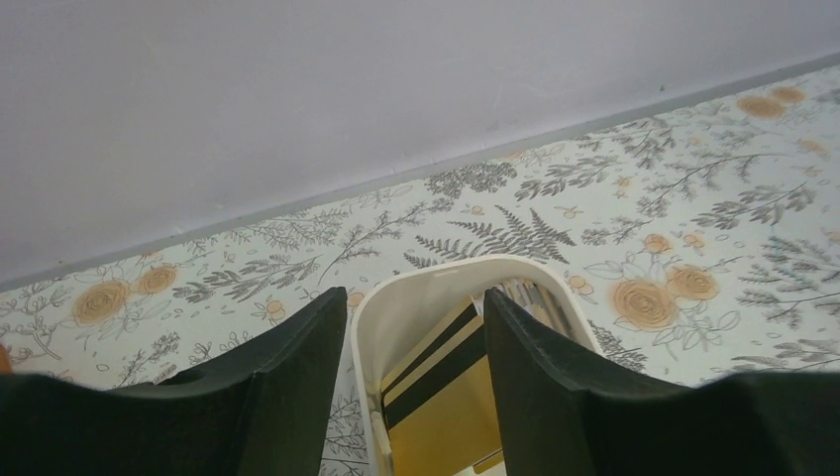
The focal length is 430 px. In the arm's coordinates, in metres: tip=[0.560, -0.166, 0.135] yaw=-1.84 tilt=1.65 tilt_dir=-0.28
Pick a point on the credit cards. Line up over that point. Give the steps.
Credit cards: at (441, 402)
Spot straight below the gripper: (428, 386)
Gap right in the picture ≈ 0.006 m
Gap up in the picture ≈ -0.008 m
Picture right, in the arm's axes = (cos(yaw), sin(yaw)) = (cos(-1.84), sin(-1.84)) = (-0.266, -0.964)
Picture up, in the arm's axes = (-sin(yaw), cos(yaw)) = (0.964, -0.266)
Move = gap right × picture right + gap up × picture up = 0.006 × (-0.266, -0.964) + (-0.008) × (0.964, -0.266) = (-0.009, -0.004) m
New position = tip + move = (0.560, -0.166) + (-0.009, -0.004) = (0.551, -0.170) m
Length of the move = √((-0.009)² + (-0.004)²) = 0.010 m
Lined up before the move (within 0.02 m)? 0.010 < 0.02, so yes
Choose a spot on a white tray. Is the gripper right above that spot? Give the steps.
White tray: at (391, 332)
Spot straight below the gripper: (428, 386)
Gap right in the picture ≈ -0.021 m
Gap up in the picture ≈ 0.039 m
Picture right, in the arm's axes = (cos(yaw), sin(yaw)) = (cos(-1.84), sin(-1.84)) = (-0.266, -0.964)
Picture up, in the arm's axes = (-sin(yaw), cos(yaw)) = (0.964, -0.266)
Move = gap right × picture right + gap up × picture up = -0.021 × (-0.266, -0.964) + 0.039 × (0.964, -0.266) = (0.043, 0.010) m
New position = tip + move = (0.560, -0.166) + (0.043, 0.010) = (0.603, -0.156) m
Length of the move = √(0.043² + 0.010²) = 0.044 m
Lined up (within 0.02 m)? 0.044 ≥ 0.02, so no
